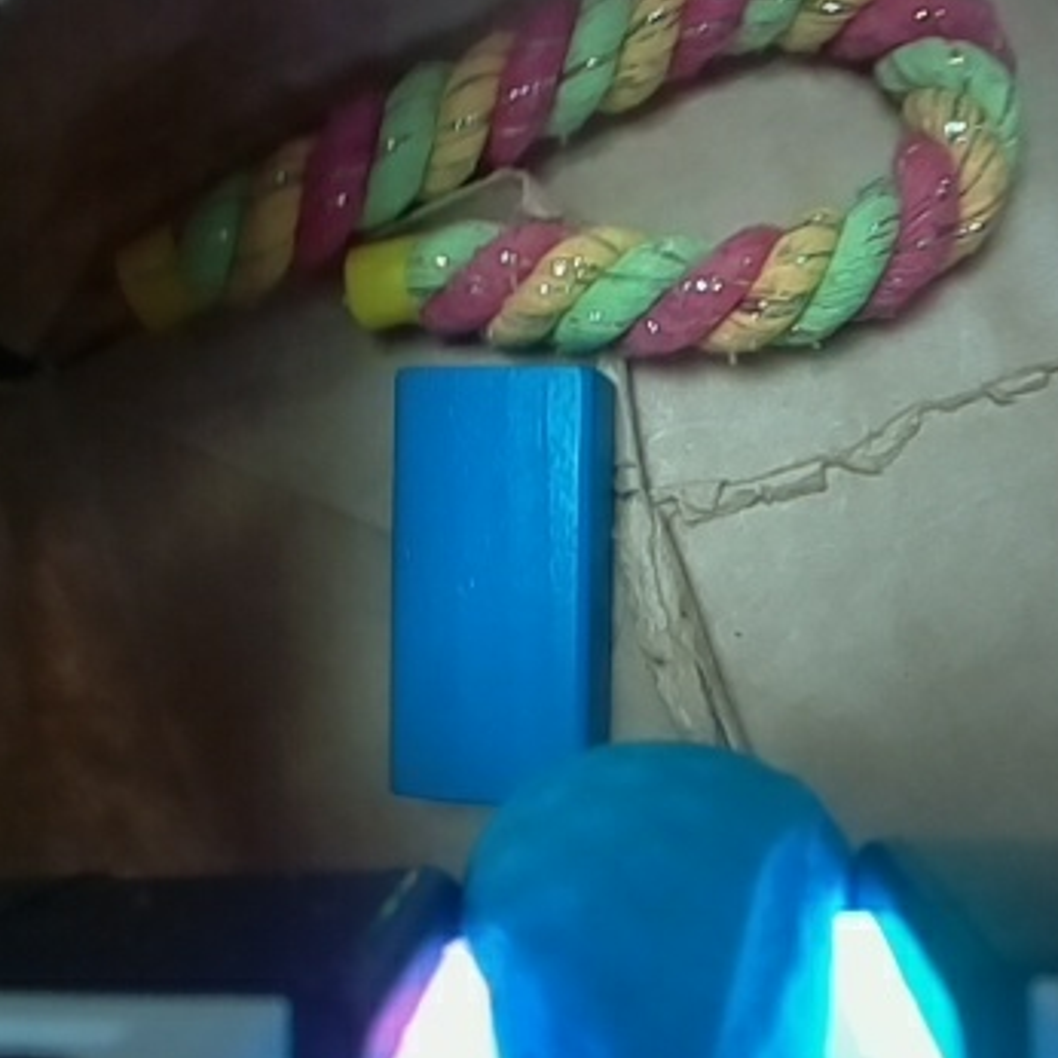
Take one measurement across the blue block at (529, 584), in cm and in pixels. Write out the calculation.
Actual size ≈ 3.1 cm
Opposite edges: (395, 584), (613, 584)
Size in pixels = 613 - 395 = 218 px
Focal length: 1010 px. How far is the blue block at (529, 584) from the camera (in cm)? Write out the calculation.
Depth = focal length · actual size / size in pixels = 1010 · 3.1 / 218 = 14.4 cm
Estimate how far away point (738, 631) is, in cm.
15.3
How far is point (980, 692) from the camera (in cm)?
15.0
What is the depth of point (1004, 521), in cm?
14.9
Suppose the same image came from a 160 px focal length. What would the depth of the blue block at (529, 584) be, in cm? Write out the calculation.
Depth = focal length · actual size / size in pixels = 160 · 3.1 / 218 = 2.3 cm
